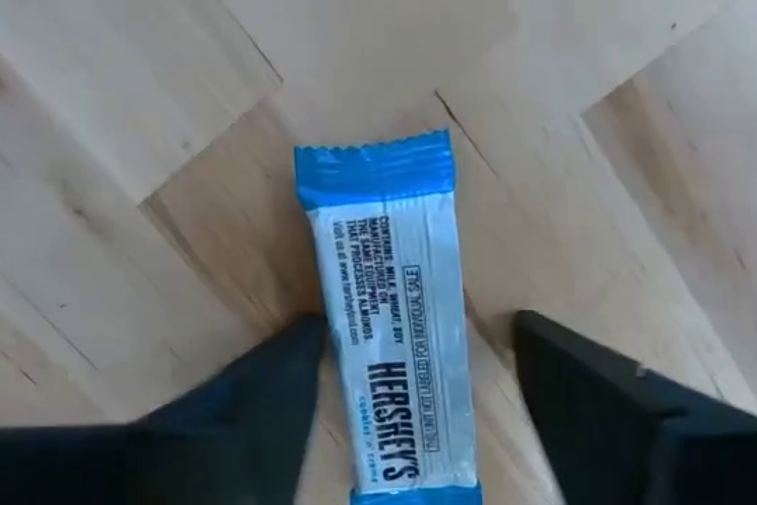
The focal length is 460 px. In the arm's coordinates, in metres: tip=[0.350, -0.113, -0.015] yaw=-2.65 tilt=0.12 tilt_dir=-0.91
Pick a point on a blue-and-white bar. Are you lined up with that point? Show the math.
Blue-and-white bar: pixel (393, 358)
Where the gripper would land: (426, 331)
Error right in the image ≈ -0.008 m
Error up in the image ≈ 0.001 m
Image right, in the arm's axes = (cos(yaw), sin(yaw)) = (cos(-2.65), sin(-2.65)) = (-0.882, -0.472)
Image up, in the arm's axes = (-sin(yaw), cos(yaw)) = (0.472, -0.882)
Move = error right · image right + error up · image up = -0.008 · (-0.882, -0.472) + 0.001 · (0.472, -0.882) = (0.008, 0.003) m
New position = tip + move = (0.350, -0.113) + (0.008, 0.003) = (0.358, -0.110) m
Length of the move = √(0.008² + 0.003²) = 0.009 m
Lined up (within 0.02 m)? 0.009 < 0.02, so yes
